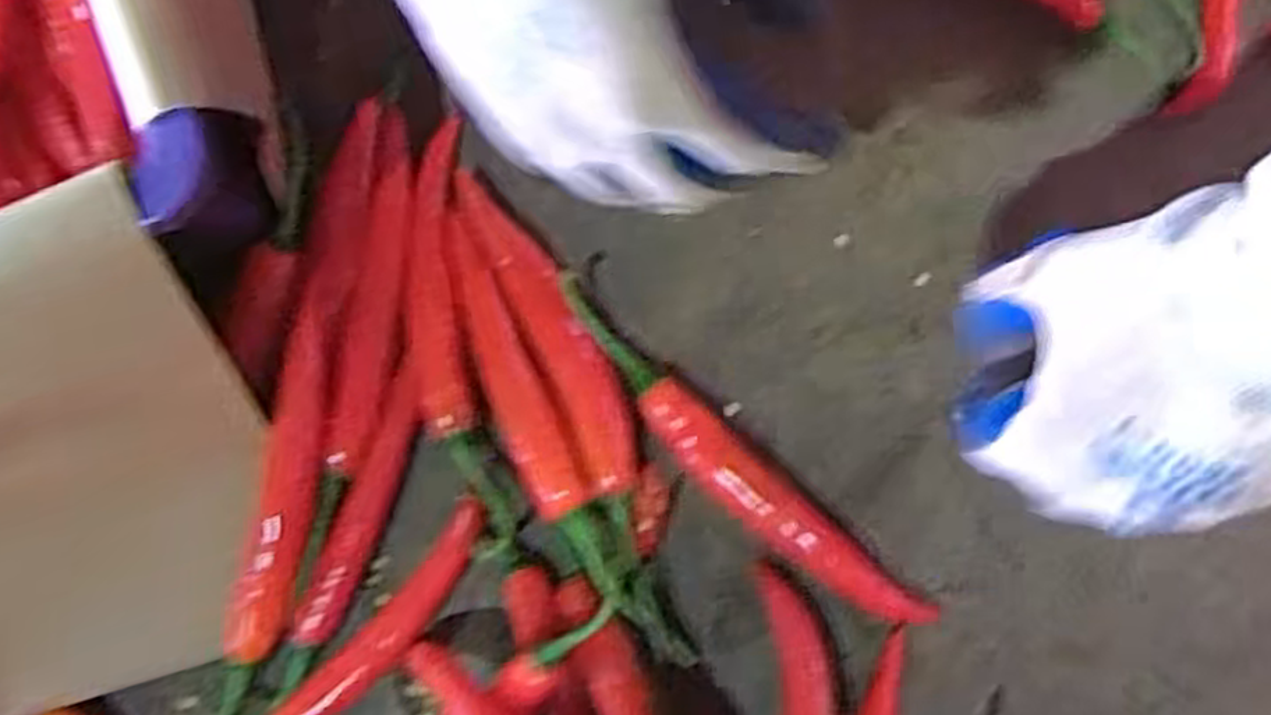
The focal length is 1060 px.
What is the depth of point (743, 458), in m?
0.396
